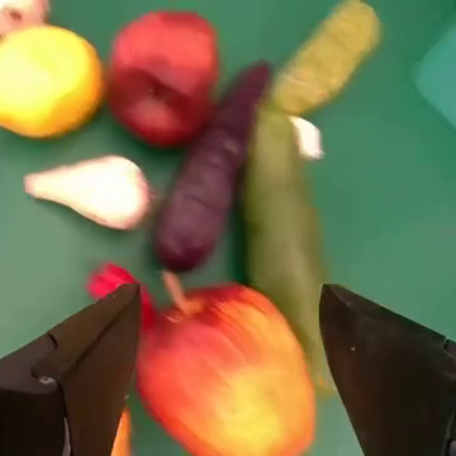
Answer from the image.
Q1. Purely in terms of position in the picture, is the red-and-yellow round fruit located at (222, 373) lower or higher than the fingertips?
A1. lower

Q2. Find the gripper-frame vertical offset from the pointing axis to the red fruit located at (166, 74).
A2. up by 6.0 centimeters

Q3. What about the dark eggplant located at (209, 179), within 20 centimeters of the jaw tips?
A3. yes

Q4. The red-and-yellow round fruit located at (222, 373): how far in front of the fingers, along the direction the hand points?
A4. 4.3 centimeters

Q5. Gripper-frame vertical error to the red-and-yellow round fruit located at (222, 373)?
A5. down by 5.8 centimeters

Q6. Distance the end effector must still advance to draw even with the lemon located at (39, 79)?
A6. 13.0 centimeters

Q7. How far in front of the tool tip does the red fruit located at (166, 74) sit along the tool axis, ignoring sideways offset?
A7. 13.6 centimeters

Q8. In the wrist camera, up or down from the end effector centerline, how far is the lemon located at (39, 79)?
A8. up by 5.8 centimeters

